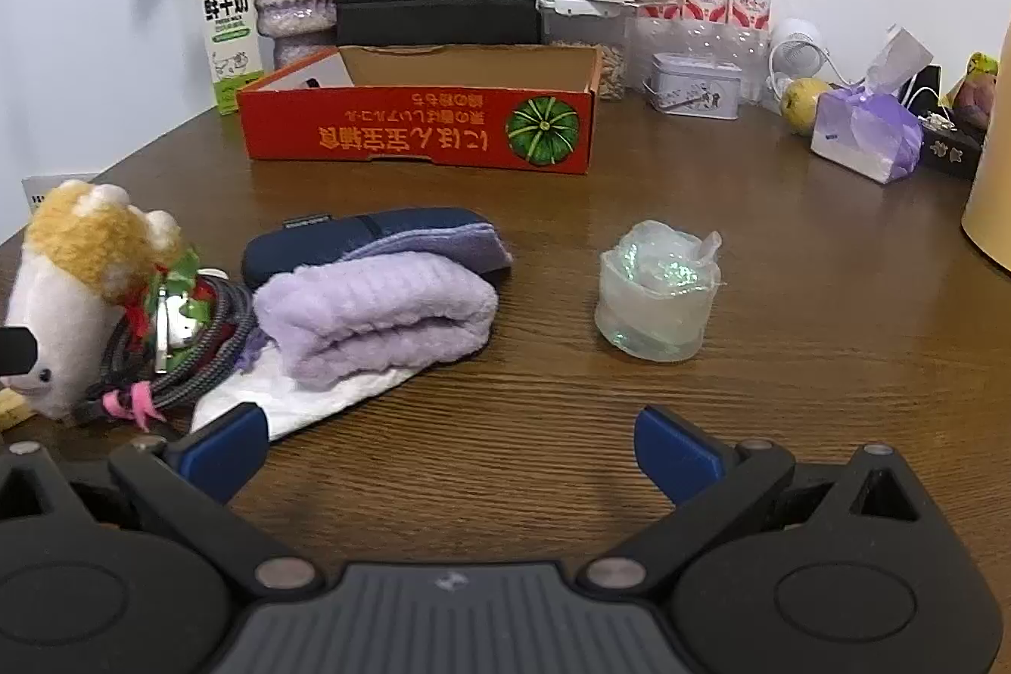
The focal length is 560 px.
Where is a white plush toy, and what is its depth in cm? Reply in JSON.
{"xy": [92, 250], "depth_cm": 22.4}
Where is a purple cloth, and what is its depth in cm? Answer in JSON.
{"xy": [407, 309], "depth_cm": 22.8}
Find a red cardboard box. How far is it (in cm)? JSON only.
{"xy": [517, 107], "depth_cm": 42.8}
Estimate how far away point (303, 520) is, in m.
0.191
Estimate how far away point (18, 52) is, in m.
0.907
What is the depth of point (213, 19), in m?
0.632
